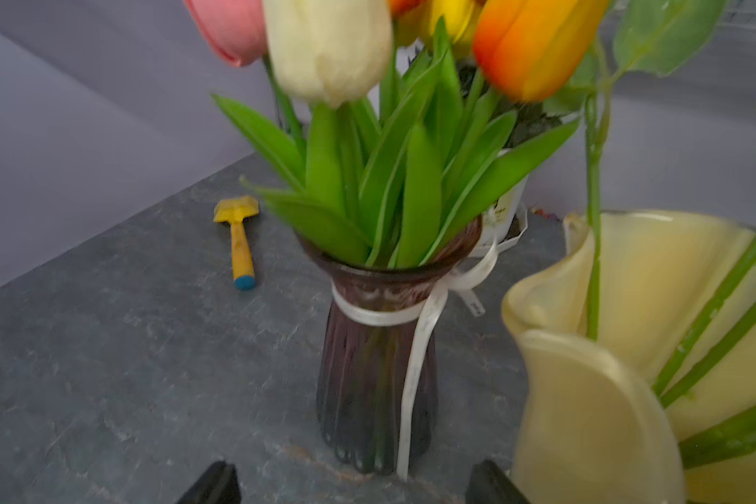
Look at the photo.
Someone told to hand over the left one of the long leaf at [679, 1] and the purple vase, as seen in this photo, gives the long leaf. Was that wrong? Return JSON.
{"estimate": "yes"}
Is the long leaf the wrong answer to 'which is more to the right in this image, the long leaf or the purple vase?'
Return JSON.
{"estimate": "no"}
If the purple vase and the long leaf swapped places, would the purple vase end up closer to the camera than it is now? Return JSON.
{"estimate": "yes"}
Cutting a taut straight cable from the camera to each object, which object, the long leaf or the purple vase, gets the longer cable? Return JSON.
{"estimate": "the purple vase"}
